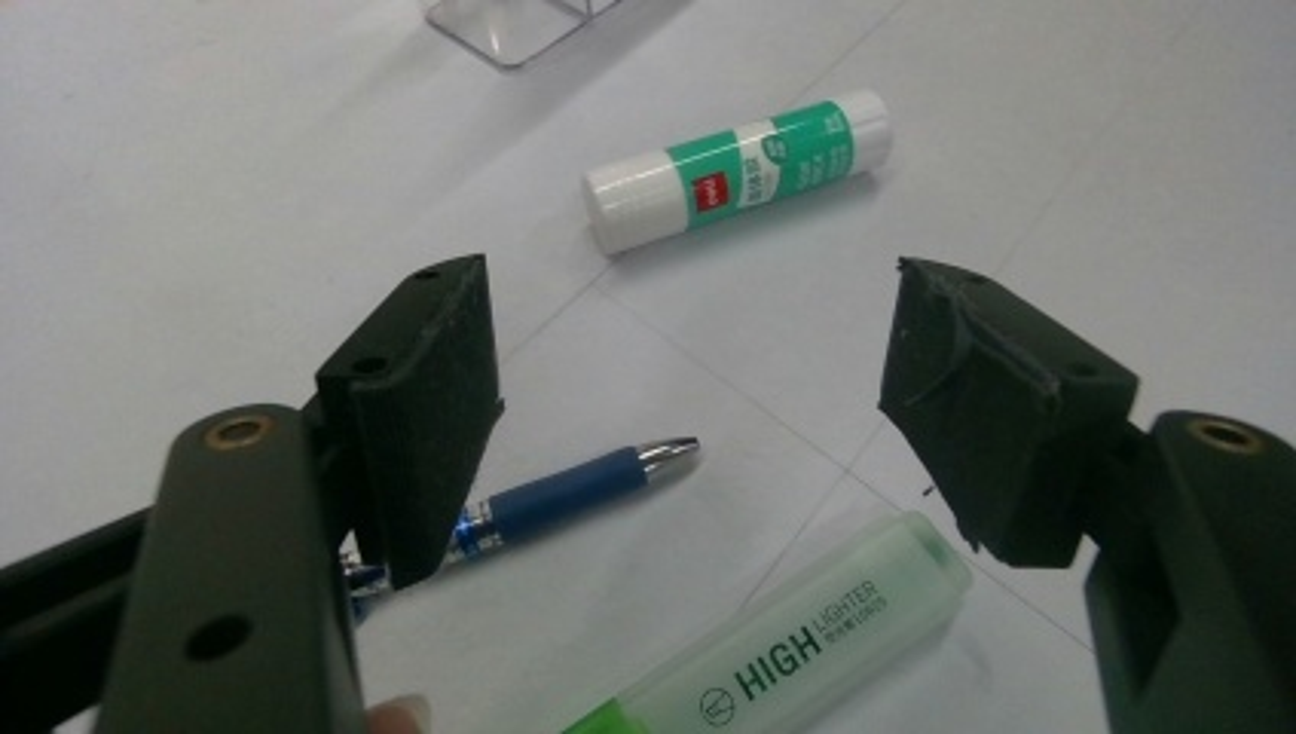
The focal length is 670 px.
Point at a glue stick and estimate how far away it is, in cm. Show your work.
Position in the image: (673, 191)
Edge pixels: (591, 214), (887, 126)
Span in the image = √((887 − 591)² + (214 − 126)²) = 309 px
True span ≈ 9.6 cm
Distance from the camera = focal length × true span ÷ span in the image = 670 × 9.6 ÷ 309 = 20.8 cm
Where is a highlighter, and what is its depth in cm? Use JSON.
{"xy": [784, 659], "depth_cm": 13.9}
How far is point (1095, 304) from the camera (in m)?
0.194
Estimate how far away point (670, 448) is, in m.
0.169
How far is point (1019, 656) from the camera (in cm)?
15.0
